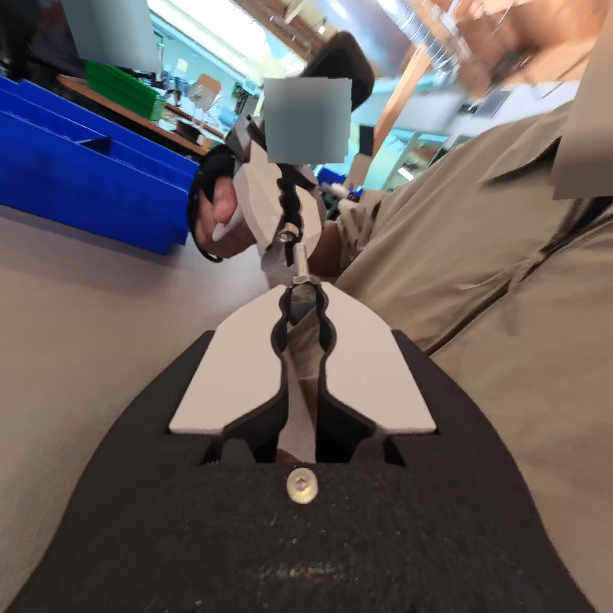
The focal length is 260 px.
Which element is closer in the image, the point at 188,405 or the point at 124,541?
the point at 124,541

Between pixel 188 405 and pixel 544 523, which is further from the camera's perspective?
pixel 544 523

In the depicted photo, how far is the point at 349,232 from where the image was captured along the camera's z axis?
1.486 feet

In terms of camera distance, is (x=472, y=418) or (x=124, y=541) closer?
(x=124, y=541)

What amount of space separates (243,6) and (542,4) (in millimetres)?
4827

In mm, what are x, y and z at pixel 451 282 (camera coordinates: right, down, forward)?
(152, -26, 272)

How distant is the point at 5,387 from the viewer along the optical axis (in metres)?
0.164

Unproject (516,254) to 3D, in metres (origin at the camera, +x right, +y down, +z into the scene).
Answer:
(0.197, -0.049, 0.242)

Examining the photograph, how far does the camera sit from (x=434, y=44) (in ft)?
9.868

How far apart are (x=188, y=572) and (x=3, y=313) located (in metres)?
0.271

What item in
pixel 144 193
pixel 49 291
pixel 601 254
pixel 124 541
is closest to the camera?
pixel 124 541

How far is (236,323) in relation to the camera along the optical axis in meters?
0.098

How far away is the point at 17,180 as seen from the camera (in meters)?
0.282

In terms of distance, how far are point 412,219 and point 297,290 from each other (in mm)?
287

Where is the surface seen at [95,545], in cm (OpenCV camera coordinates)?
(-3.4, 3.9, 4.2)

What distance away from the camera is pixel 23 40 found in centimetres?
135.3

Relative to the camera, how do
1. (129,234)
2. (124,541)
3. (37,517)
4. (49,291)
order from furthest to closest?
(129,234) > (49,291) > (37,517) > (124,541)

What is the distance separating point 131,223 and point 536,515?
42.0cm

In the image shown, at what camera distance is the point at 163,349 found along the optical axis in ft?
0.803

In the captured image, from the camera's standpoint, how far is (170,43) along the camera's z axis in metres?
4.533

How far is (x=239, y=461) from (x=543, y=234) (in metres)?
0.309

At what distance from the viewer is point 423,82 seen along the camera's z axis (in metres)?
3.966

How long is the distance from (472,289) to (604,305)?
0.287ft
